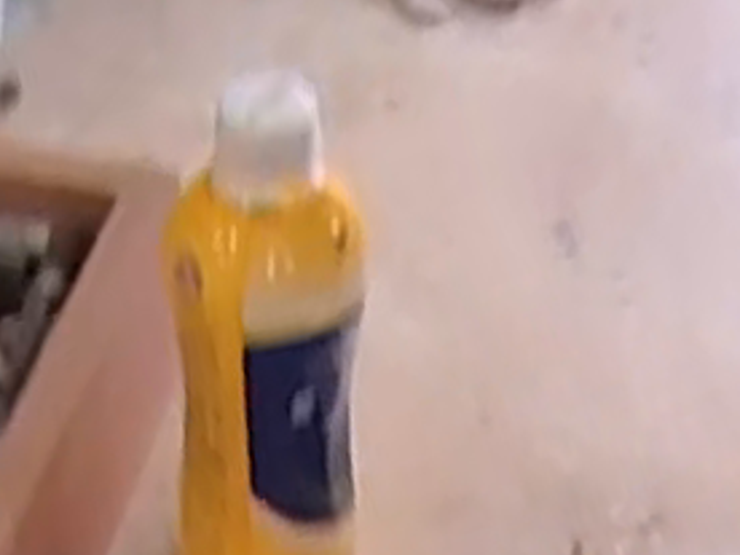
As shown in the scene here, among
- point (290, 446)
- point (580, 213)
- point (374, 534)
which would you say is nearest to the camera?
point (290, 446)

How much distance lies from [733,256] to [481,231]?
108 millimetres

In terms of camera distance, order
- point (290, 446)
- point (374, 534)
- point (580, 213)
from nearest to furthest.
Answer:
point (290, 446), point (374, 534), point (580, 213)

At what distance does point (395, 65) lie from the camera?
83.6 centimetres

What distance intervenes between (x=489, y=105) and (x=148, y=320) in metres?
0.277

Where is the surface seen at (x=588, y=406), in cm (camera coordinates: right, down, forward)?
(8.7, 5.1, 69.9)

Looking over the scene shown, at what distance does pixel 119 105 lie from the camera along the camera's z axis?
82.0 cm

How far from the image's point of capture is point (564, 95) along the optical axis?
0.829 metres

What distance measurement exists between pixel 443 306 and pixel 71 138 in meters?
0.210

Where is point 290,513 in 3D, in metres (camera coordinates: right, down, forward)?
(-0.027, 0.079, 0.569)

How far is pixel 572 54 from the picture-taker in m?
0.852

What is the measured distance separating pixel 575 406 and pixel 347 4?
0.275 m

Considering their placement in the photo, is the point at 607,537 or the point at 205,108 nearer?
the point at 607,537

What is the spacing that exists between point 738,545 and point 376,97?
0.283 m

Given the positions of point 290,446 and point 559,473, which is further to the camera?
point 559,473

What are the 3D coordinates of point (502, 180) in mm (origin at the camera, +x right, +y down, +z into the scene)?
(60, -45, 783)

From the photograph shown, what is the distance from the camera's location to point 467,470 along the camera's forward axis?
26.31 inches

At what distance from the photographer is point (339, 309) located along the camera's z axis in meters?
0.510

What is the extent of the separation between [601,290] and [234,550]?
0.785 ft

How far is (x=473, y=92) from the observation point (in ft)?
2.715

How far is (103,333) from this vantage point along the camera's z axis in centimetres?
58.9

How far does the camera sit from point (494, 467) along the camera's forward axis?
2.202 ft
